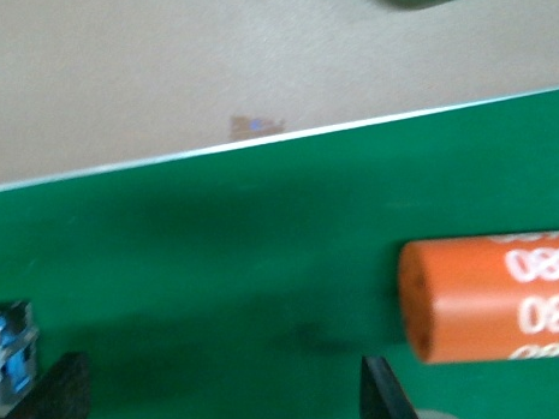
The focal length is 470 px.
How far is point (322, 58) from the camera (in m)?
0.246
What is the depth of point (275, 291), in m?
0.194
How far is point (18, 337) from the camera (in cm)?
18.7
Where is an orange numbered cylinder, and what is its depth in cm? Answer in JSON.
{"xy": [557, 293], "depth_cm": 15.9}
